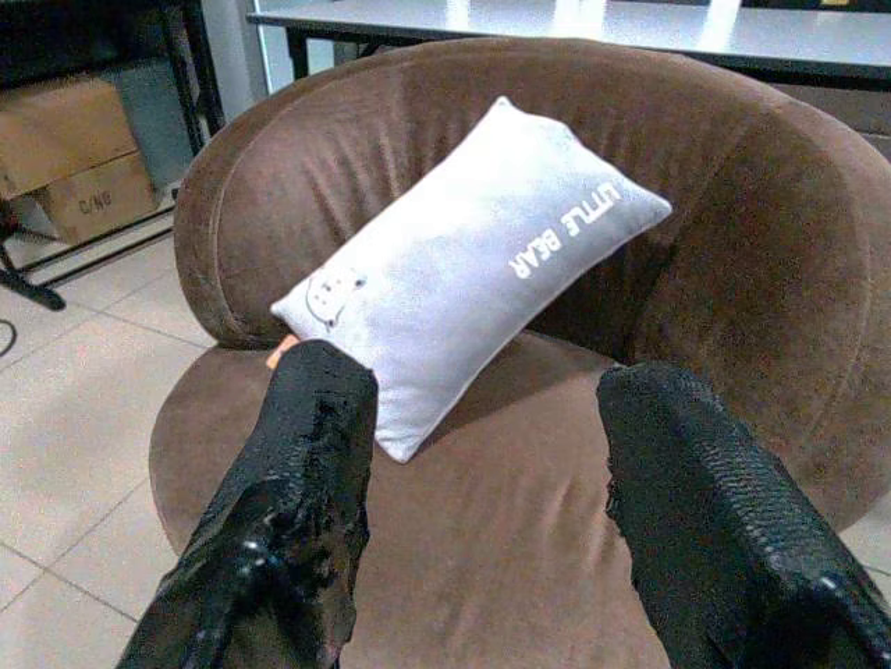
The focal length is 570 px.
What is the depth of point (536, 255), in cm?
61.5
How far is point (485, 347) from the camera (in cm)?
61.4
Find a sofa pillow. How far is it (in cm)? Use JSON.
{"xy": [460, 264], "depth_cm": 60.8}
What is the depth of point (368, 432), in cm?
9.1
